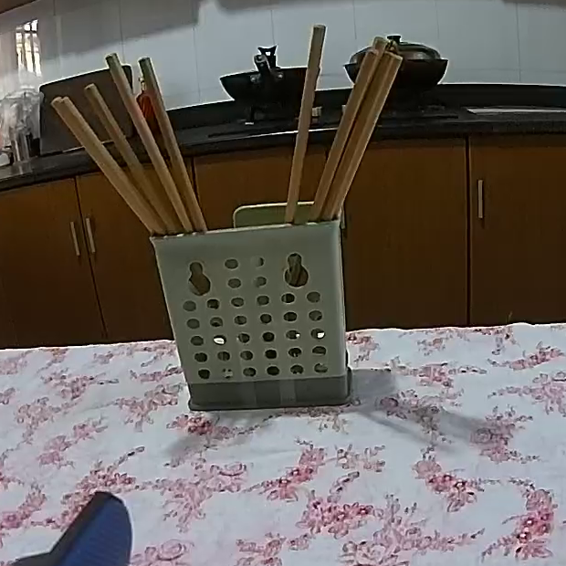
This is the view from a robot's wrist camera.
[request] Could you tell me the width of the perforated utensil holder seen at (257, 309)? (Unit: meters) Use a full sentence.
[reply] Side to side, the width of the perforated utensil holder seen at (257, 309) is about 0.129 meters.
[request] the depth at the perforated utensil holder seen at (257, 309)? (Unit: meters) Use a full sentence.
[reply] Relative to the camera, the perforated utensil holder seen at (257, 309) sits at a depth of 0.396 meters.
